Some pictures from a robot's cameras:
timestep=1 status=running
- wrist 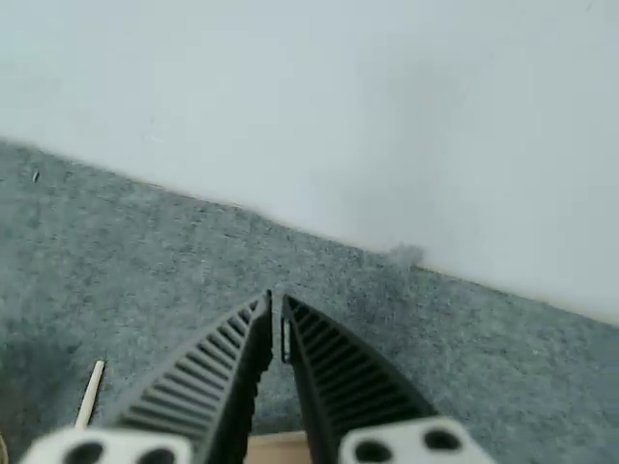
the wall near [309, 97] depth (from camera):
26.2 cm
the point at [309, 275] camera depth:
28.3 cm
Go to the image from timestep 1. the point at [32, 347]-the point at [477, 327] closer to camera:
the point at [32, 347]
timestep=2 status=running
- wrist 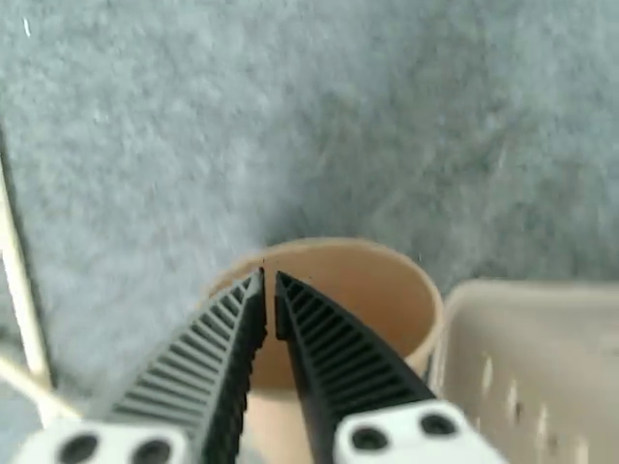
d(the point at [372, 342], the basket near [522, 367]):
6.4 cm
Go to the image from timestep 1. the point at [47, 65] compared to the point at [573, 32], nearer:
the point at [573, 32]
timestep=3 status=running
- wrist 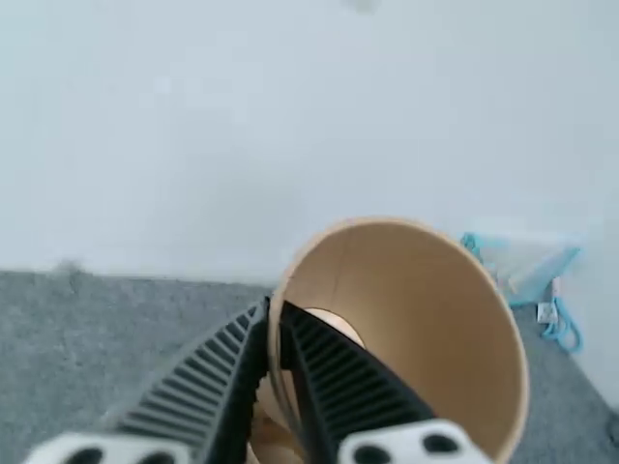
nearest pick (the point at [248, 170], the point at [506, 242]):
the point at [248, 170]
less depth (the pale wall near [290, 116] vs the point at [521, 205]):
the pale wall near [290, 116]
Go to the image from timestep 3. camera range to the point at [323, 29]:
36.8 cm
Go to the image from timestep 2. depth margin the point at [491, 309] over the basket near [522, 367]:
3.6 cm
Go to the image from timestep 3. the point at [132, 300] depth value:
43.5 cm
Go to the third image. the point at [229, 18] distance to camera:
34.6 cm
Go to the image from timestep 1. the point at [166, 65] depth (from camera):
27.3 cm
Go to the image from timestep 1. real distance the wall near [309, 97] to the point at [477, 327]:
18.2 cm
